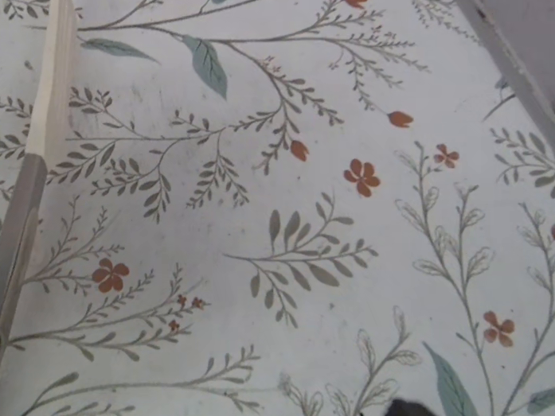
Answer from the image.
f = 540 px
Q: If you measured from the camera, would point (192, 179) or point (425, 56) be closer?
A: point (192, 179)
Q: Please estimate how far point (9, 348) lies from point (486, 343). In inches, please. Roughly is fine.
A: 8
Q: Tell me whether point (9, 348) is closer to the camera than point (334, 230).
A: Yes
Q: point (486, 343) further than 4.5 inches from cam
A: Yes
